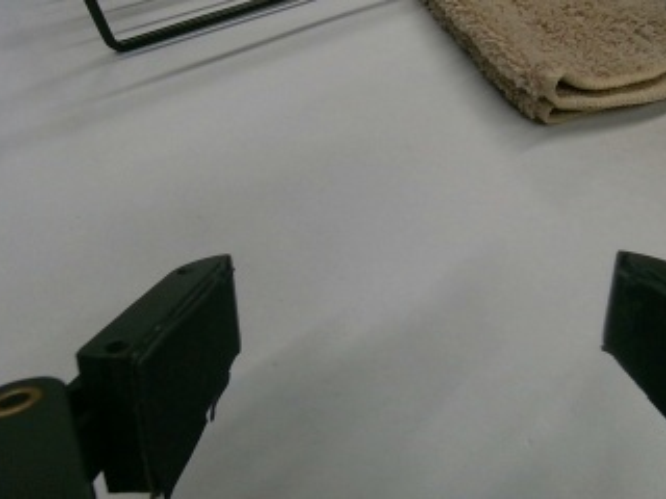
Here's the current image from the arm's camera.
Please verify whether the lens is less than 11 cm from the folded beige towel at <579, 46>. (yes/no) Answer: no
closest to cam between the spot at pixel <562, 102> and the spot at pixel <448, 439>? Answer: the spot at pixel <448, 439>
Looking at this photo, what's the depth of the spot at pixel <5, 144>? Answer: 17.4 cm
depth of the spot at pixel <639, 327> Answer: 7.6 cm
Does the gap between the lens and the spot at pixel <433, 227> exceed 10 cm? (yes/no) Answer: yes
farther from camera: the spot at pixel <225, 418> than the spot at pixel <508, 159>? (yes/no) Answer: no
